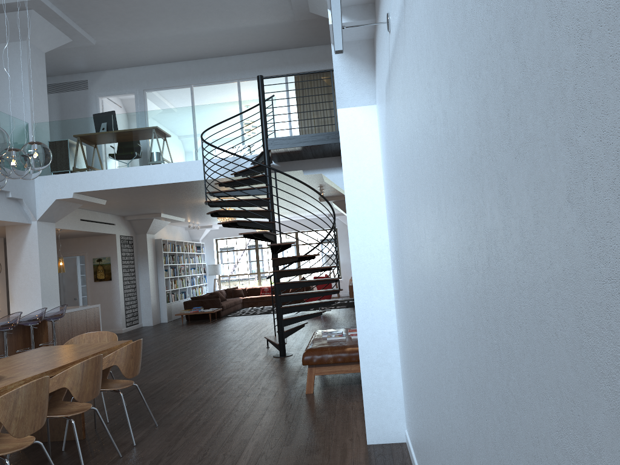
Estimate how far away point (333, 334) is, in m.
6.65
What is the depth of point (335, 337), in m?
6.38
